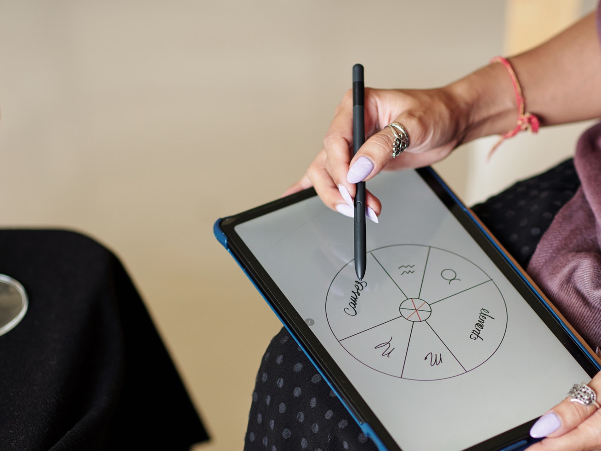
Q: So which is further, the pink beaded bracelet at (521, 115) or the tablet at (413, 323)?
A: The pink beaded bracelet is farther.
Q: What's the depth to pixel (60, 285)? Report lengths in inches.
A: Depth: 31.4in.
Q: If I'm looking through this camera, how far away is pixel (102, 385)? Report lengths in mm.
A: Its depth is about 765mm.
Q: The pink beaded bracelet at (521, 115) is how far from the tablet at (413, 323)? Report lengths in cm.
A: Best guess: 26.0cm.
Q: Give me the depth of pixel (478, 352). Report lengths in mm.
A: It's about 713mm away.
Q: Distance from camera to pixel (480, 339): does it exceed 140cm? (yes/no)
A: no
